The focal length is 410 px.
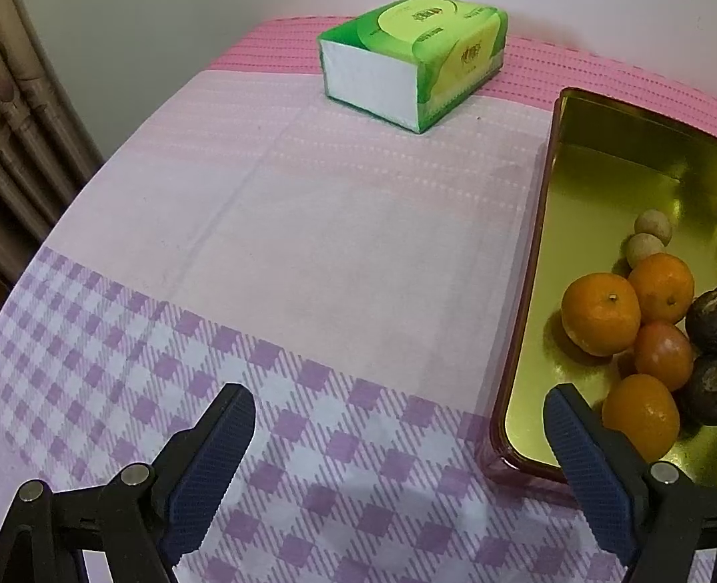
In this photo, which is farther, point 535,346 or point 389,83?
point 389,83

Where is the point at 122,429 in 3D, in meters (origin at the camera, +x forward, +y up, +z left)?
(0.186, -0.074, 0.128)

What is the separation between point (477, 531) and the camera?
0.147 metres

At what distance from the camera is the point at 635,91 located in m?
0.298

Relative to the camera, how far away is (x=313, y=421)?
181 mm

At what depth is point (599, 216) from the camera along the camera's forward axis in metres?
0.222

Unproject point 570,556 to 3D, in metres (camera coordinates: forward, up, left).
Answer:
(0.132, -0.115, -0.087)

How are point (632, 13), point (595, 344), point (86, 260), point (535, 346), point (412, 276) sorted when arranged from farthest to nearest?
point (632, 13)
point (86, 260)
point (412, 276)
point (535, 346)
point (595, 344)

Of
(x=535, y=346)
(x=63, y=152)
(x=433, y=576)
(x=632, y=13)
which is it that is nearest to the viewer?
(x=433, y=576)

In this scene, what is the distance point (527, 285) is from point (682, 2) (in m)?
0.393

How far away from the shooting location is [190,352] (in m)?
0.205

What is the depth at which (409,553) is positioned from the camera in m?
0.146

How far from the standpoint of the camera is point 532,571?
13.2cm

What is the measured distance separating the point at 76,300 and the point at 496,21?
381 mm

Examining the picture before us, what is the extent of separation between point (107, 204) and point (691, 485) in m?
0.371

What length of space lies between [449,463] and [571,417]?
0.290 feet

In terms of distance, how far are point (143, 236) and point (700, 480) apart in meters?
0.363

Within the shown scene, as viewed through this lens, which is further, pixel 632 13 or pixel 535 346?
pixel 632 13

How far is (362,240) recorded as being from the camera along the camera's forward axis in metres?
0.233

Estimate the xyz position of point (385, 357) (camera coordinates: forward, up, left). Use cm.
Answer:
(19.4, -3.1, -1.3)

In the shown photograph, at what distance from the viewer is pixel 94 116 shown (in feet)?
2.576

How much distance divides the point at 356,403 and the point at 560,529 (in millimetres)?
109

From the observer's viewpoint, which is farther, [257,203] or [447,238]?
[257,203]
